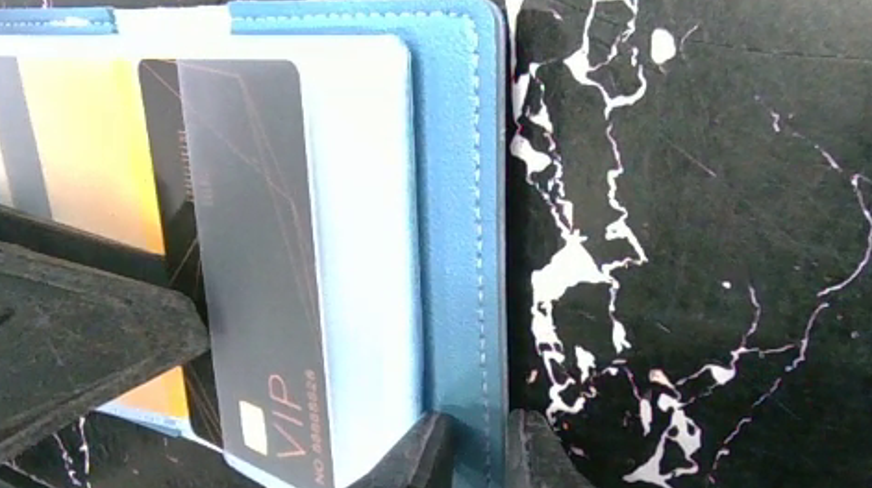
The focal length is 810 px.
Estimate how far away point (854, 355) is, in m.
0.12
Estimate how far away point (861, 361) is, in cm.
11.8
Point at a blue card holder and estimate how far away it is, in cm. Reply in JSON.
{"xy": [448, 26], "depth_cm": 12.6}
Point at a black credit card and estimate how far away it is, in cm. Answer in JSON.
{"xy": [241, 95], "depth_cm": 14.7}
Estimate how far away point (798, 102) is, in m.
0.11
